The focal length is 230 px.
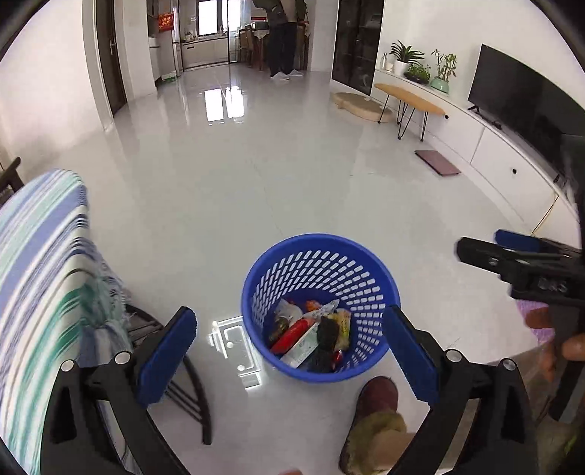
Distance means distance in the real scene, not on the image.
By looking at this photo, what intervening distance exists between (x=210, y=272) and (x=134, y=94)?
3.485 meters

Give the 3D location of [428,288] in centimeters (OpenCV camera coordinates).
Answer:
(43.6, 16.0, 63.2)

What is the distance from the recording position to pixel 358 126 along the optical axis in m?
1.427

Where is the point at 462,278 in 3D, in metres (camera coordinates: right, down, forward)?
(0.617, 0.143, 0.659)

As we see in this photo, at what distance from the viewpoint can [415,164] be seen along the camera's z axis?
1140 mm

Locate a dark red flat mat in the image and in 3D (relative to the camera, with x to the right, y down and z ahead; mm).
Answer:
(438, 163), at (907, -469, 1170)

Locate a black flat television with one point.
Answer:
[526,104]

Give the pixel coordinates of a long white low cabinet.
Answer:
(489, 145)

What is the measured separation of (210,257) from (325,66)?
3784 mm

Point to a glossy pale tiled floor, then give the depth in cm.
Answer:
(252, 175), 95.7 cm

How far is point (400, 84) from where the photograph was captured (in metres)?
1.409

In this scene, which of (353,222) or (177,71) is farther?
(177,71)

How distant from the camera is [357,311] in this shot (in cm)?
46.4

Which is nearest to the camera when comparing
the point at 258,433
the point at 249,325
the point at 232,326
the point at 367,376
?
the point at 249,325

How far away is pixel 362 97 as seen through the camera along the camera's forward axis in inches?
70.85

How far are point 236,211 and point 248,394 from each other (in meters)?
0.598

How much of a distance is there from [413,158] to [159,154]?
59.00 inches

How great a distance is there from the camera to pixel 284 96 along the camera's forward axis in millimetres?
1849

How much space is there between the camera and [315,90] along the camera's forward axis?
6.921ft

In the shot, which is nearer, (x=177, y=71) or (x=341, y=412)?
(x=341, y=412)

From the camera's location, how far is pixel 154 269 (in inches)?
24.77
